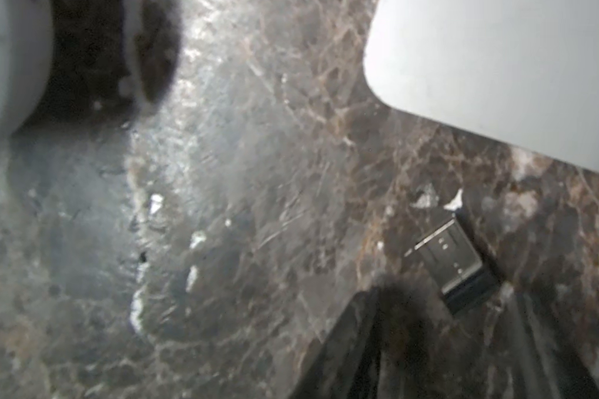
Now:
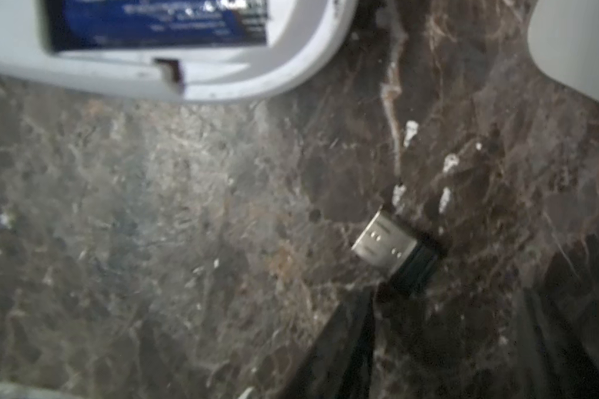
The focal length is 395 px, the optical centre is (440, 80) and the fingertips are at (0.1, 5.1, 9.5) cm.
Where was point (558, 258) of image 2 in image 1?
[315, 346]
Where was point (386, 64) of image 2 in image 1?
[129, 134]
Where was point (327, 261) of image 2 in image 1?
[67, 339]
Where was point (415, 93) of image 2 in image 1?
[159, 165]
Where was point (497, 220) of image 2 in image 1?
[248, 302]
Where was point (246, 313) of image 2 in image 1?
out of view
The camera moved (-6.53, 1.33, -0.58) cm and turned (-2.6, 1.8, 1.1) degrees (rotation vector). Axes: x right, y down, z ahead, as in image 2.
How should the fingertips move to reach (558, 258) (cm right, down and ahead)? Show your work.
Match in image 1: (315, 346)
Lens distortion: small
Without the rotation = (315, 346) rotated by (2.6, -1.8, -1.1) degrees = (310, 326)
Disparity in x = 310 − 558 = -248 px
Pixels from centre = 310 − 440 = -130 px
Depth = (focal length × move right − pixels from centre × move ahead) ÷ disparity = (395 × (-6.53) − (-130) × (-0.58)) ÷ (-248) = (-2579.35 − 75.4) ÷ (-248) = -2654.75 ÷ (-248) = 10.7 cm
Right of the camera ≈ 3.2 cm
Down from the camera ≈ 4.5 cm
Offset = (right, down, depth) − fingertips = (3.2, 4.5, 10.7) − (0.1, 5.1, 9.5) = (3.1, -0.6, 1.2) cm
If I closed now, would that point be between the fingertips? maybe
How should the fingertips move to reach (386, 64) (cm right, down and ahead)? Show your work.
Match in image 1: (129, 134)
Lens distortion: small
Without the rotation = (129, 134) rotated by (2.6, -1.8, -1.1) degrees = (111, 123)
Disparity in x = 111 − 386 = -275 px
Pixels from centre = 111 − 440 = -329 px
Depth = (focal length × move right − pixels from centre × move ahead) ÷ disparity = (395 × (-6.53) − (-329) × (-0.58)) ÷ (-275) = (-2579.35 − 190.82) ÷ (-275) = -2770.17 ÷ (-275) = 10.1 cm
Right of the camera = (x − centre x) × depth ÷ focal length = (386 − 440) × 10.1 ÷ 395 = -1.4 cm
Down from the camera = (y − centre y) × depth ÷ focal length = (64 − 80) × 10.1 ÷ 395 = -0.4 cm
Offset = (right, down, depth) − fingertips = (-1.4, -0.4, 10.1) − (0.1, 5.1, 9.5) = (-1.5, -5.5, 0.6) cm
If I closed now, would that point be between the fingertips? no
